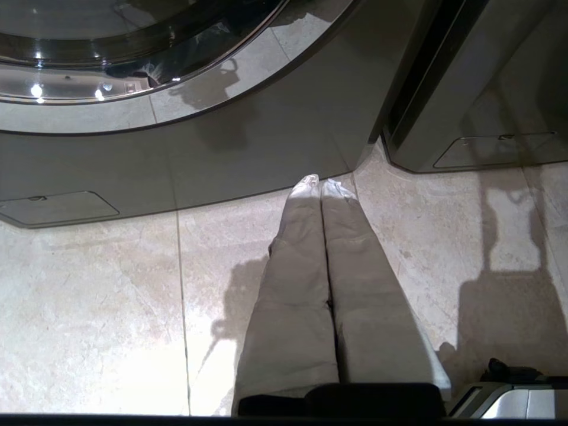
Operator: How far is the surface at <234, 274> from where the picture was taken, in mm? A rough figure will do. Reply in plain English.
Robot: Approximately 697mm.
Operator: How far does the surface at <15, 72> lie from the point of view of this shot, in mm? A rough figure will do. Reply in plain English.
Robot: 349mm from the camera.
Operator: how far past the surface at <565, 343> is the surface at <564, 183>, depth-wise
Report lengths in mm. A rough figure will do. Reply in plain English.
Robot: Around 100mm deeper.
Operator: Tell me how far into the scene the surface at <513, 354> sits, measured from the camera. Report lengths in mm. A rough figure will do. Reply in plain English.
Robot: 652mm.
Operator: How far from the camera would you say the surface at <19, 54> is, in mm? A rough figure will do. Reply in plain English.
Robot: Around 340mm.
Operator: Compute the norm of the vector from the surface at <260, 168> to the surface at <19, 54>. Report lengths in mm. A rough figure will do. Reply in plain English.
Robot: ~352mm
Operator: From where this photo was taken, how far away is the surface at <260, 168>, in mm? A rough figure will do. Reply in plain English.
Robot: That's 624mm.
